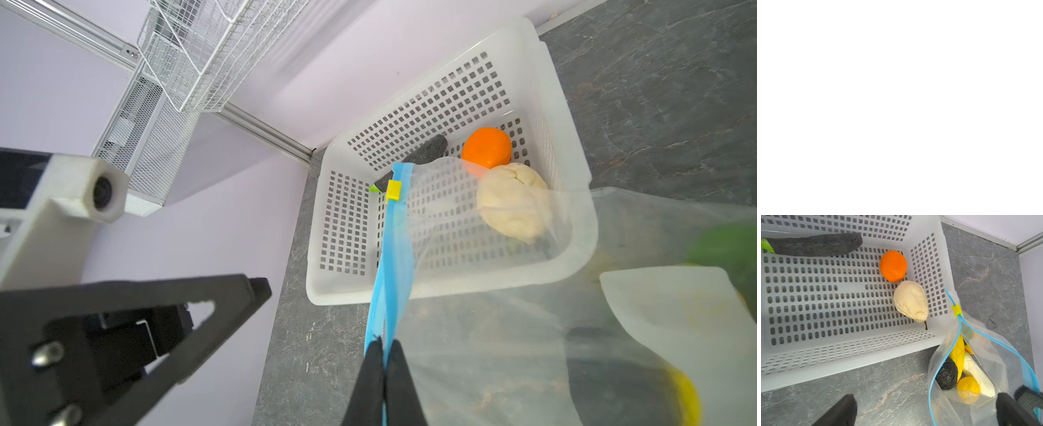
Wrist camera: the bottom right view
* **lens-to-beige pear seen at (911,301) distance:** 29.8 centimetres
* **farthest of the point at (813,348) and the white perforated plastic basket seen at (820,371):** the point at (813,348)
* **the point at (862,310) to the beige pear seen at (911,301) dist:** 10.5 centimetres
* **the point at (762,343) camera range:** 27.4 centimetres
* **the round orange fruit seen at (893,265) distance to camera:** 31.6 centimetres
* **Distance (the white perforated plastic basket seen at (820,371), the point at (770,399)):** 13.3 centimetres
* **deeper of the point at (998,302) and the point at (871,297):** the point at (998,302)
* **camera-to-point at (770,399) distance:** 27.2 centimetres
